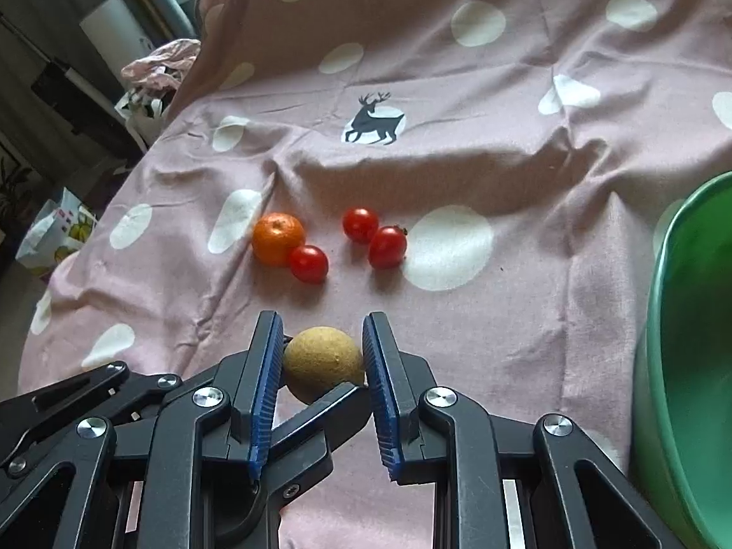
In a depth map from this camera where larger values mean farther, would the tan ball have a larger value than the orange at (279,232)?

no

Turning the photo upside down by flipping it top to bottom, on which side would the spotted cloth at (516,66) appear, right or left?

right

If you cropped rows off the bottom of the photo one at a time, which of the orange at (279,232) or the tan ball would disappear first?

the tan ball

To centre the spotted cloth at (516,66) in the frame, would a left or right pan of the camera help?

right

